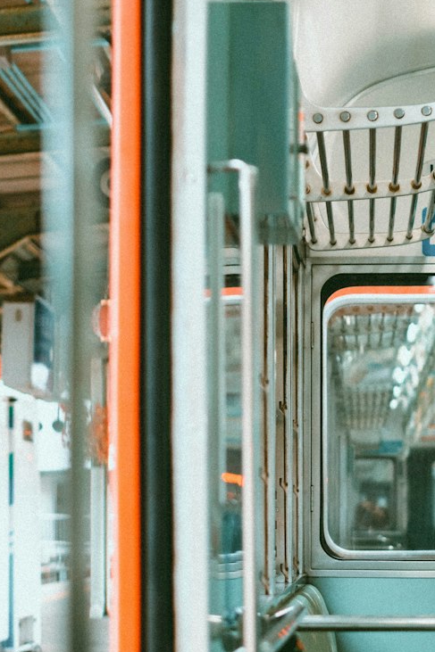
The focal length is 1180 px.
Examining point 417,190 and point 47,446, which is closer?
point 417,190

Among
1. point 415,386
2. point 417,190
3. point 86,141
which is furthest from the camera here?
point 415,386

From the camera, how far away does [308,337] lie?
4.59 meters

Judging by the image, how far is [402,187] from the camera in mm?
3706

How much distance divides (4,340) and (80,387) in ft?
23.9

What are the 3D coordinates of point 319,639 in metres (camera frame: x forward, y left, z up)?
(3.53, -0.31, -0.96)

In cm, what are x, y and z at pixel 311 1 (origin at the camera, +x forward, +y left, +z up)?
(381, -29, 101)

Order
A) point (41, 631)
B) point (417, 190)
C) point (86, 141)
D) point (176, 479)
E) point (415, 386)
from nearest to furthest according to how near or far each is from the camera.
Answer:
point (86, 141) → point (176, 479) → point (417, 190) → point (415, 386) → point (41, 631)

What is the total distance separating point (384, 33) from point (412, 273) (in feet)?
2.93

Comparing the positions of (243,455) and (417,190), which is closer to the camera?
(243,455)

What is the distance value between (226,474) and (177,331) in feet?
1.07

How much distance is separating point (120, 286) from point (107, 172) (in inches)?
11.6

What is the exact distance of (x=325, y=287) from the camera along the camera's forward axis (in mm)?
4620

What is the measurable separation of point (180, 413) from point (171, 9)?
1.87 ft

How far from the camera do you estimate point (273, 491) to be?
3.35 m

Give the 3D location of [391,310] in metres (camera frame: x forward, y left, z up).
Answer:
(4.61, -0.68, 0.06)

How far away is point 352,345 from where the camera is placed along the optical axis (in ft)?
15.1

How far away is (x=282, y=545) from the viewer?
12.2ft

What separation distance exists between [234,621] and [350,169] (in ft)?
5.95

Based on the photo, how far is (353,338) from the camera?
462 centimetres

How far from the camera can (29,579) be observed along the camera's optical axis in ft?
32.1

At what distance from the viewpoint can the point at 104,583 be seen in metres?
9.45
